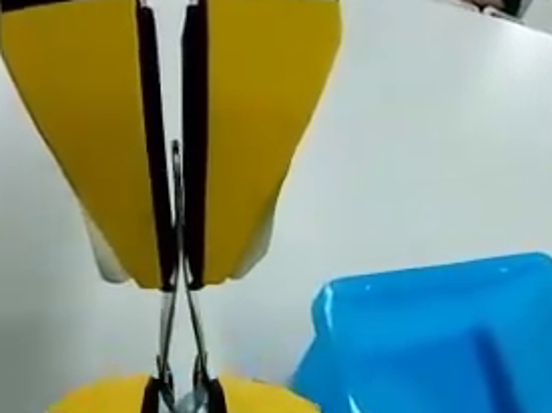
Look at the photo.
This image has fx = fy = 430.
Pick the nearer of the spot at (352, 129) and the spot at (360, 345). Reply in plain English.
Between the spot at (352, 129) and the spot at (360, 345), the one that comes first in depth is the spot at (360, 345).
Tell me if the spot at (239, 255) is nearer to the camera than 9 cm.
Yes
Tell me which of the spot at (460, 407) and the spot at (290, 123) is more distant from the lens. Reply in plain English.
Between the spot at (290, 123) and the spot at (460, 407), the one that lies farther from the camera is the spot at (460, 407).
Give me the depth of the spot at (55, 185). Reply in plain English.
As far as I can tell, the spot at (55, 185) is 21.0 cm from the camera.
Length of the straight line joining the spot at (352, 129) and the spot at (360, 345)? Reply in plain English.
Straight-line distance, the spot at (352, 129) to the spot at (360, 345): 17.7 cm.
Depth reading at the spot at (217, 253)? Reply in plain English.
The spot at (217, 253) appears at a camera distance of 6.8 cm.
